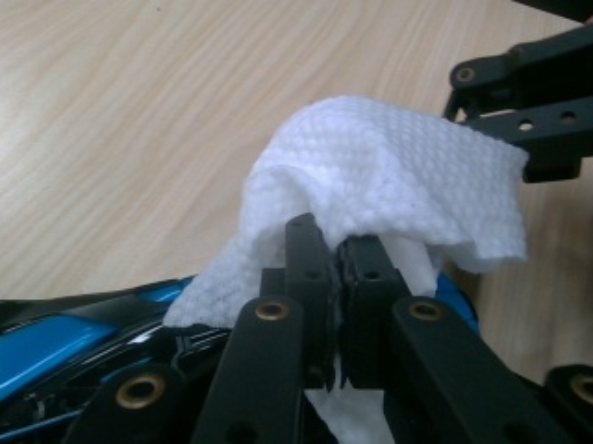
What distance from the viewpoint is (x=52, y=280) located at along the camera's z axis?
13.5 cm

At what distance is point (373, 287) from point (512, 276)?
10.9cm

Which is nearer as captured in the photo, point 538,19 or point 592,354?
point 592,354

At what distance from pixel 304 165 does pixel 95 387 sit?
0.073 meters

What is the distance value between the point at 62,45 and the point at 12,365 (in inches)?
6.74

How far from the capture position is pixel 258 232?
9.6 centimetres

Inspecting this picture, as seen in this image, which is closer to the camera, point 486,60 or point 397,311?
point 397,311

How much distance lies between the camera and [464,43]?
0.242 metres

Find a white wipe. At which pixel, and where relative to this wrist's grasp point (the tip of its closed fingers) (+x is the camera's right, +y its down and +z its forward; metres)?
[386, 174], offset (0.013, -0.018, -0.025)

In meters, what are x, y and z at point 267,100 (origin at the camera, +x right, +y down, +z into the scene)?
(-0.014, -0.059, 0.195)

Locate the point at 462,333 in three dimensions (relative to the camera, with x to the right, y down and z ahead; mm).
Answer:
(26, 18, 64)

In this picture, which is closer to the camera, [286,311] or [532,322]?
[286,311]

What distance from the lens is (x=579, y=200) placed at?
18.4cm

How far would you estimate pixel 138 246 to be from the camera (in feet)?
0.477

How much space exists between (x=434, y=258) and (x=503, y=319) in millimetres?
73

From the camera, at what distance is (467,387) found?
0.174ft

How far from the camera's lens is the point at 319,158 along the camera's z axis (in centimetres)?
9.9

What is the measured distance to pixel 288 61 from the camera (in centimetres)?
21.3
